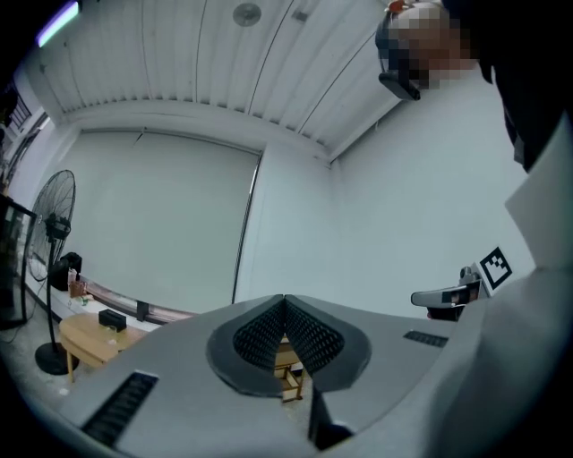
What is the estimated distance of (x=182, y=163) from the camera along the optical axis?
1.208m

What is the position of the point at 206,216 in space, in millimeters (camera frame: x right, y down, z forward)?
(-760, -133, 1208)

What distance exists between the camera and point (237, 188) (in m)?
1.415

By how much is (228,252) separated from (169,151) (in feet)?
4.580

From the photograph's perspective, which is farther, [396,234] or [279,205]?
[279,205]

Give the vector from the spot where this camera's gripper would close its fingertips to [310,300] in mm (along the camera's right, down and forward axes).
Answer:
(11, 0, -16)

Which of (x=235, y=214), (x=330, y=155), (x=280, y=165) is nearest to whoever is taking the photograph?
(x=235, y=214)

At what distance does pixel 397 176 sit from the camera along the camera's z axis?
101.6 cm

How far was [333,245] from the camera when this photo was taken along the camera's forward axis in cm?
155.7

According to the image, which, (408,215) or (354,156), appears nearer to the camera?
(408,215)

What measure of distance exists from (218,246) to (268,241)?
1.535 feet

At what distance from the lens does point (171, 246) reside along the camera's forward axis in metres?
1.009

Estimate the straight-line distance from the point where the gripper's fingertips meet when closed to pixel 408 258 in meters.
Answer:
1.239

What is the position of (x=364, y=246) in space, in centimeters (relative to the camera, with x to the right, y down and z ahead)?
(82.6, 17.3, 126.7)

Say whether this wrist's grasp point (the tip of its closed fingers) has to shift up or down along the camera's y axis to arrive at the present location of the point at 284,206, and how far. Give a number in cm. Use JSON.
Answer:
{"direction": "up", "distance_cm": 30.3}

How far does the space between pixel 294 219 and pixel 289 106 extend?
4.620 ft

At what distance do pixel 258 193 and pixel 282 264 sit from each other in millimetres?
740

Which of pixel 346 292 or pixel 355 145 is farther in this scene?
pixel 355 145

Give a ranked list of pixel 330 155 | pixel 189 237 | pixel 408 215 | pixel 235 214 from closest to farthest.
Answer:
1. pixel 408 215
2. pixel 189 237
3. pixel 235 214
4. pixel 330 155

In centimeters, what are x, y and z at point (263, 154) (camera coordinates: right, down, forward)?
(-25.5, -93.0, 152.9)

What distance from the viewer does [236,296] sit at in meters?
1.041

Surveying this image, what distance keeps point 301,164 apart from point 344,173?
625 mm

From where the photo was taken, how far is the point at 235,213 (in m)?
1.334

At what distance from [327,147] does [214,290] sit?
7.848 feet

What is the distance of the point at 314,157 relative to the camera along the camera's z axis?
1.849 metres

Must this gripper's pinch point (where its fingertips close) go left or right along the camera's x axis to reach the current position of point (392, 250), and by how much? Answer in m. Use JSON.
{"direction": "right", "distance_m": 0.934}

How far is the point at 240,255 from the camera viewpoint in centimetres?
123.8
